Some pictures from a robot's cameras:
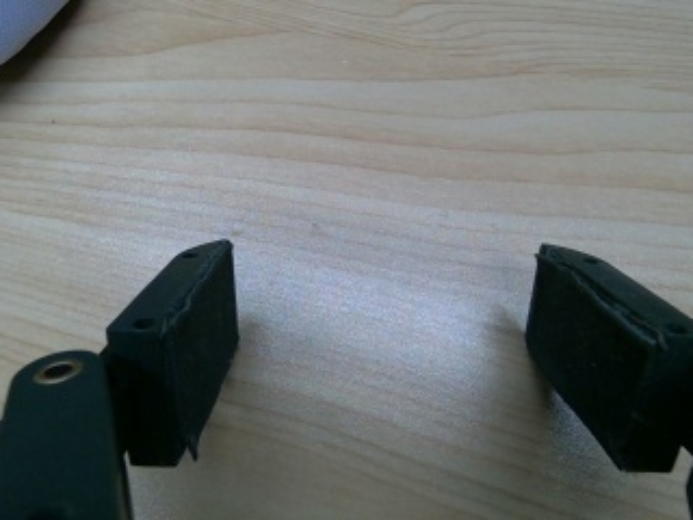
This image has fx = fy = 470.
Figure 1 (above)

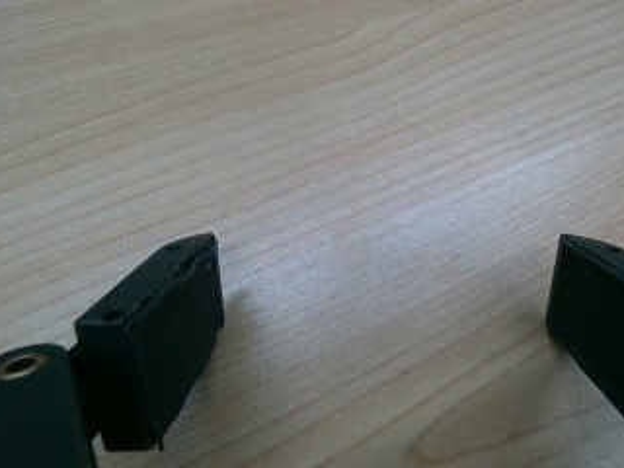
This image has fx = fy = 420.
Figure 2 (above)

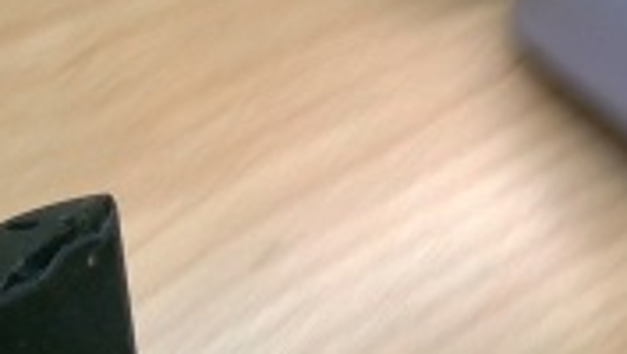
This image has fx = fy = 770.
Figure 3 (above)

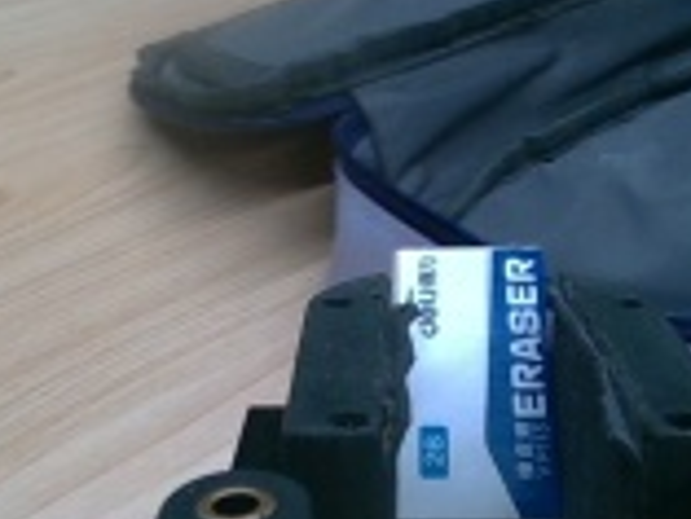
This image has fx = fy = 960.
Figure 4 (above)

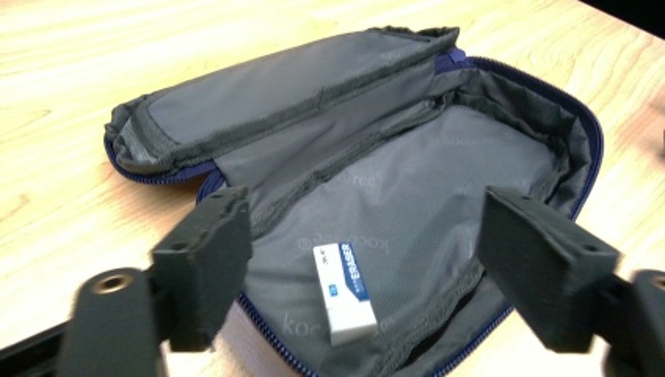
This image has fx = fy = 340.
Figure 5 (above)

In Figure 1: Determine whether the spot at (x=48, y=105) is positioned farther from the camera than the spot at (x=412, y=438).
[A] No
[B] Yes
[B]
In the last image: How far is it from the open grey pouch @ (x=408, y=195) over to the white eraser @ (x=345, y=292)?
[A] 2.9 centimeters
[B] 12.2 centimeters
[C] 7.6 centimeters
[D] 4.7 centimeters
[C]
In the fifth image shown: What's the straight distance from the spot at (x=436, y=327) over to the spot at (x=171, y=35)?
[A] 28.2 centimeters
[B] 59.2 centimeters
[A]
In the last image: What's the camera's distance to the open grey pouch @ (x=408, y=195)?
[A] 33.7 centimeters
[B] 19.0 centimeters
[B]
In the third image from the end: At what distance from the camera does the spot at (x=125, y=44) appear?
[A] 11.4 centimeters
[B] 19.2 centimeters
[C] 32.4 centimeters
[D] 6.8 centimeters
[B]
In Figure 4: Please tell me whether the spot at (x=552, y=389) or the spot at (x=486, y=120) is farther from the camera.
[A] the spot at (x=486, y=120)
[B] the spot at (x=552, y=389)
[A]
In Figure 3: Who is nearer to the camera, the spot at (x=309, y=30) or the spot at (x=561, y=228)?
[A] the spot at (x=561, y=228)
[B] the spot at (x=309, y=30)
[A]
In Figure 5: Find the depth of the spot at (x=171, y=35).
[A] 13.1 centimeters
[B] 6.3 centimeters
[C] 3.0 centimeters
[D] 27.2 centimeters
[D]
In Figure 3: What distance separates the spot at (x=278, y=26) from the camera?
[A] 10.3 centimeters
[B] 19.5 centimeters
[B]
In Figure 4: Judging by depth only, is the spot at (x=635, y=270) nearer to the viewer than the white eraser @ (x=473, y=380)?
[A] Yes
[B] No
[B]
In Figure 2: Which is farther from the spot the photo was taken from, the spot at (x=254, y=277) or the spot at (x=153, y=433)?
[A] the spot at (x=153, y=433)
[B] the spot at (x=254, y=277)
[B]
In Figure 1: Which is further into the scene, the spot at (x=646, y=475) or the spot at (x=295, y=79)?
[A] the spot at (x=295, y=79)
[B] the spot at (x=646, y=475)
[A]
